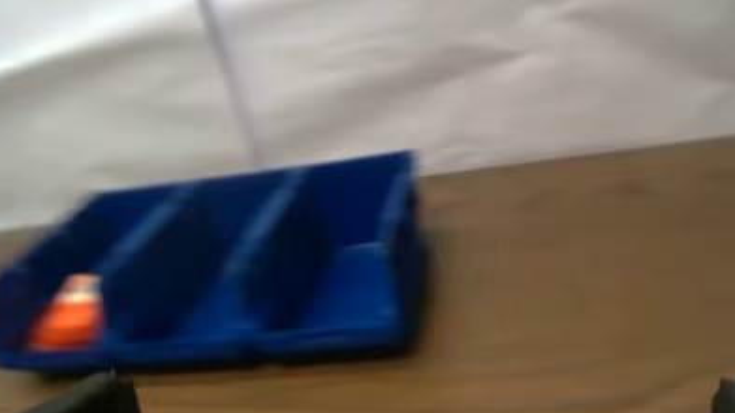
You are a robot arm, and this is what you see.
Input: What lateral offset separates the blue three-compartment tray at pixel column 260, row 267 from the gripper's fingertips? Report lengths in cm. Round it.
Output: Left: 12 cm.
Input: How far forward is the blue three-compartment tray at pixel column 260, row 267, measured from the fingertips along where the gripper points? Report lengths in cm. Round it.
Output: 26 cm.
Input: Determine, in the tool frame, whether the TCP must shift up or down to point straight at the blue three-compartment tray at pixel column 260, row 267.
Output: Down.
